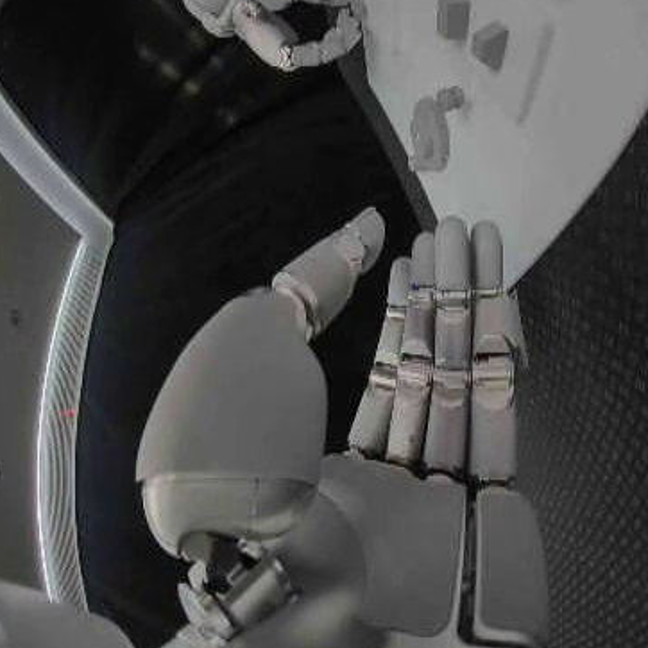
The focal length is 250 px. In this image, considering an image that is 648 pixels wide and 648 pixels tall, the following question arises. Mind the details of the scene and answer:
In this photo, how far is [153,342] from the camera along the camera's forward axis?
1025 mm

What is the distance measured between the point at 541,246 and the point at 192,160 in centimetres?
184.4

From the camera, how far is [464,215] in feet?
0.651

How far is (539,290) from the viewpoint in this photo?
0.125 metres

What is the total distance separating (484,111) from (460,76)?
3.2cm

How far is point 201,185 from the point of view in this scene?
125.2cm

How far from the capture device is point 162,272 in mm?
1144

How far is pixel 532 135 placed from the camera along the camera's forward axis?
3.41 inches

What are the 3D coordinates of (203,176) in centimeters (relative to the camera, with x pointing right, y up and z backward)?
(-75.1, 72.0, -127.6)

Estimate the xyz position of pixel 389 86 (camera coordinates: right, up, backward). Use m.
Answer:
(0.090, 0.271, -0.271)

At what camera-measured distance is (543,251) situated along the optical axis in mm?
111

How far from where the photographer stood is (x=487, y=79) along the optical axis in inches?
3.73

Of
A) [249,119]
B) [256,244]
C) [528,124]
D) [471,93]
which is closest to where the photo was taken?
[528,124]

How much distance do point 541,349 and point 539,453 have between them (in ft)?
0.271

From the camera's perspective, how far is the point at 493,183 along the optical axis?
14.0 centimetres

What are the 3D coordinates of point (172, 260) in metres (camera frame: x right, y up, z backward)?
(-0.816, 0.268, -1.139)

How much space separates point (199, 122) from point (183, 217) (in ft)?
1.535

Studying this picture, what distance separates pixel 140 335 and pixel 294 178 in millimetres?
1023

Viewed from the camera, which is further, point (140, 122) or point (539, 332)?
point (140, 122)

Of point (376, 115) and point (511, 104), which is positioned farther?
point (376, 115)

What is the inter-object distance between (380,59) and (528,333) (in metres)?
0.340

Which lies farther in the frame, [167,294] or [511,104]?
[167,294]

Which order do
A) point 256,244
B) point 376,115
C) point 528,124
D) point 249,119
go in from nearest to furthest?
point 528,124, point 376,115, point 256,244, point 249,119
